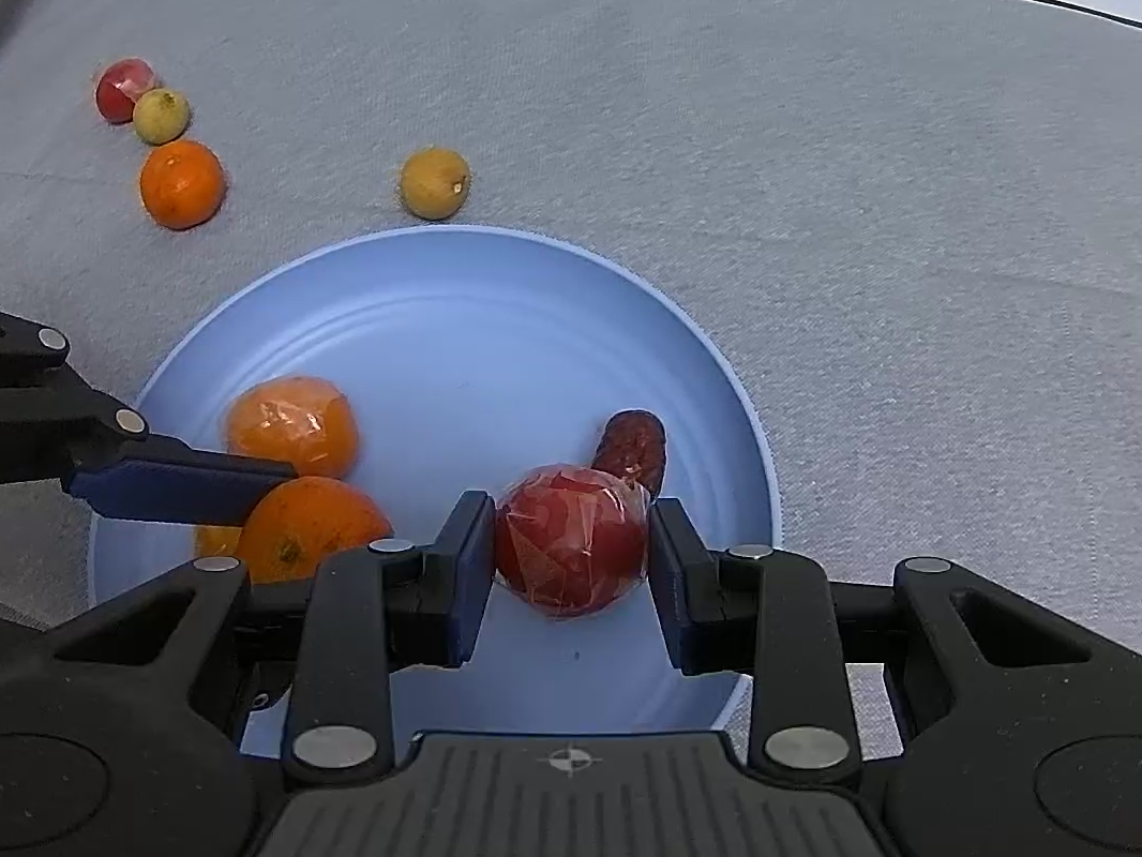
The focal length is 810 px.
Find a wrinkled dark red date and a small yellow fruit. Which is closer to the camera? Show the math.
Wrinkled dark red date: pixel (635, 448), depth ≈ 22.4 cm
Small yellow fruit: pixel (433, 177), depth ≈ 29.1 cm
Compare the depths: 22.4 < 29.1
Closer: wrinkled dark red date
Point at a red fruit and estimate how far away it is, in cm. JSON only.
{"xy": [124, 80], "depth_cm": 33.0}
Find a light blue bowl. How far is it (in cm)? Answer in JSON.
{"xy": [481, 356], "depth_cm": 25.7}
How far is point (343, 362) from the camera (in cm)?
25.9
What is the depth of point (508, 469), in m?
0.238
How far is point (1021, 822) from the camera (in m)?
0.044
